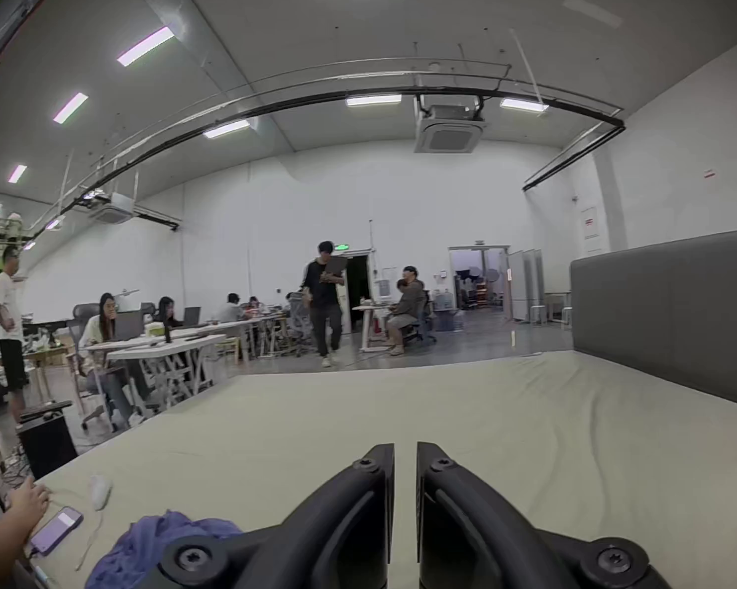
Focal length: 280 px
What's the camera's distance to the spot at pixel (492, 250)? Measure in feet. around 24.4 ft
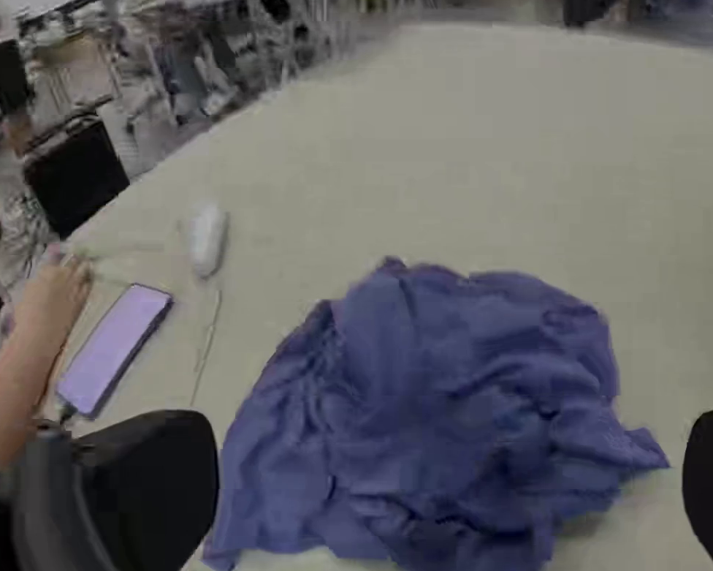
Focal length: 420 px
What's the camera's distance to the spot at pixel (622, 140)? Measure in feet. around 1.7 ft
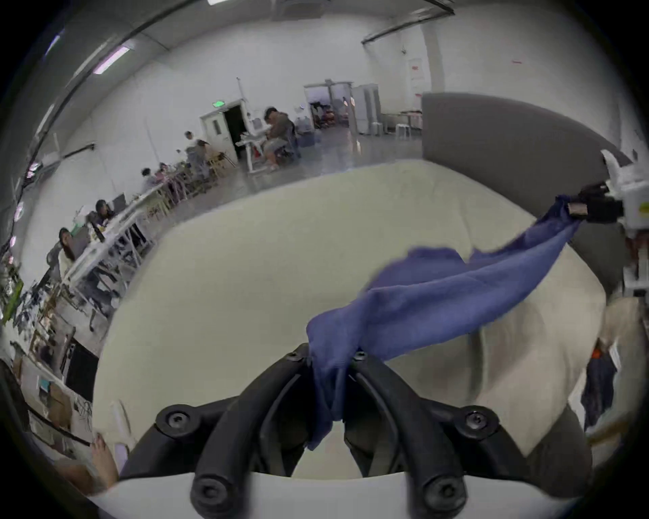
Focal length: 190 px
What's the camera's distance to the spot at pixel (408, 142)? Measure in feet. around 13.6 ft
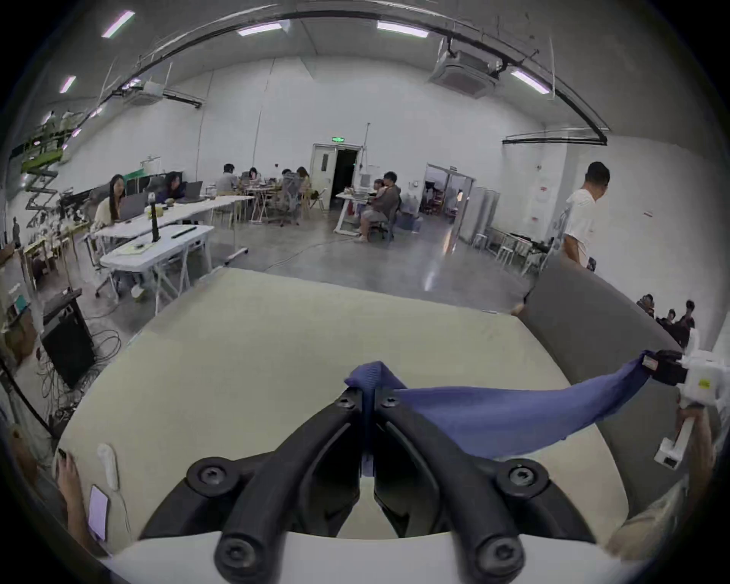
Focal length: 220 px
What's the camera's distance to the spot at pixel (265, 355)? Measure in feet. around 2.2 ft
